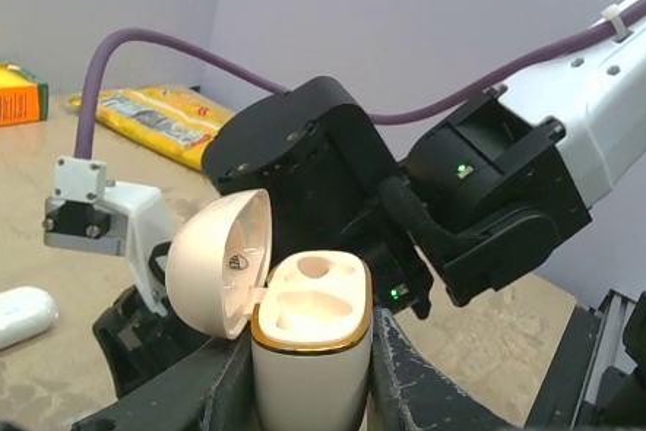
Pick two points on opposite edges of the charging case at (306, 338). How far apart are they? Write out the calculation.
True size ≈ 5.0 cm
Edges: (210, 204), (361, 415)
Apparent size = √((361 − 210)² + (415 − 204)²) = 259 px
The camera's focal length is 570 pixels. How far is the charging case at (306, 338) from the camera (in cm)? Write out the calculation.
Depth = focal length × true size / apparent size = 570 × 5.0 / 259 = 11.0 cm
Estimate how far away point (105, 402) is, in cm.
37.2
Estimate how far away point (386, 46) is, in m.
0.805
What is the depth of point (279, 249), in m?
0.238
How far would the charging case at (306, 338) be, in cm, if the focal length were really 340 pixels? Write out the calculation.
Depth = focal length × true size / apparent size = 340 × 5.0 / 259 = 6.6 cm
